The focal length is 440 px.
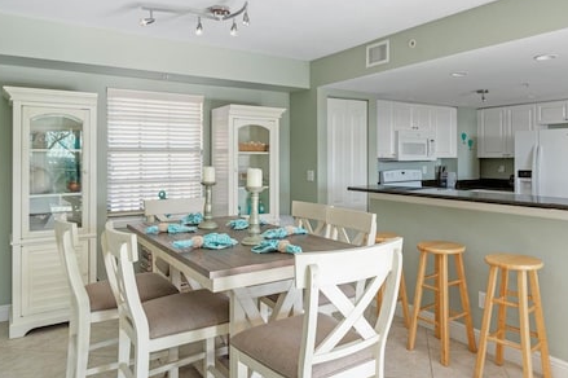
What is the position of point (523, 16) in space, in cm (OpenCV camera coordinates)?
(151, -109, 254)

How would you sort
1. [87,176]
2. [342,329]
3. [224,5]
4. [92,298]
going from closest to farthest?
[342,329], [92,298], [224,5], [87,176]

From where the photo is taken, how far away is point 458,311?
311 centimetres

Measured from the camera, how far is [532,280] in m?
2.37

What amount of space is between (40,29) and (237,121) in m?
1.70

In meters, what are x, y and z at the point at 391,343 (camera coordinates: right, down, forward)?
(0.75, 1.06, 3.04)

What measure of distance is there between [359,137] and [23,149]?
3132 millimetres

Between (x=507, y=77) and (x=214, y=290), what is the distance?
341cm

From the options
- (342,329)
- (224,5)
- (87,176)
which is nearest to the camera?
(342,329)

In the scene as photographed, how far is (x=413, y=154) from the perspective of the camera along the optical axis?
5489 millimetres

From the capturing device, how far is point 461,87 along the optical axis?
4.41 m

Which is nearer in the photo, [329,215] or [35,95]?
[329,215]

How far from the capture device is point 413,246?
3493 mm

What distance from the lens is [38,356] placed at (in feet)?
10.5

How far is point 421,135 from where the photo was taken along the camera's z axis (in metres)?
5.55

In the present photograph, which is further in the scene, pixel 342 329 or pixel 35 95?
pixel 35 95

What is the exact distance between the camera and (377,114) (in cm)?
510

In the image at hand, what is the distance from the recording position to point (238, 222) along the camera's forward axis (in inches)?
113

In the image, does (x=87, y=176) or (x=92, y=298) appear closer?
(x=92, y=298)

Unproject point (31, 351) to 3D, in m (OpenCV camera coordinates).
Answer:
(-1.69, 1.09, 3.28)

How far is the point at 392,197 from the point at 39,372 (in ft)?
8.81

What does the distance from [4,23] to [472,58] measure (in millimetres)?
3450

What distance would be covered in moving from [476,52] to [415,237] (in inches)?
58.8
